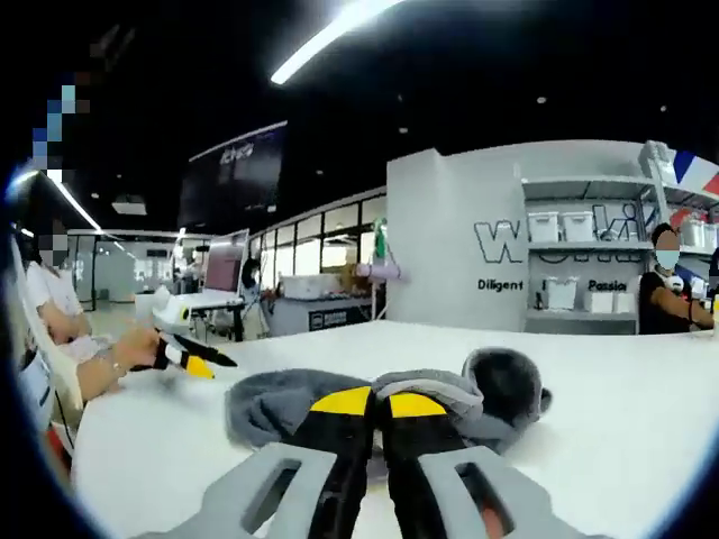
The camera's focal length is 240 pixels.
(1) What distance is the spot at pixel (343,371) from the camera at?
Solution: 51 centimeters
(2) From the camera, how far is the spot at pixel (237,302)?
Solution: 73 centimeters
(3) Give me the range from the camera to the spot at pixel (329,216).
Solution: 476 centimeters
(4) camera to the spot at pixel (260,377) distance pls
Solution: 38 centimeters
(5) Of the spot at pixel (551,175) and the spot at pixel (221,361), which is a longer way from the camera?
Solution: the spot at pixel (551,175)
(6) Need depth of the spot at pixel (378,192) from the camera.
Solution: 392 centimeters
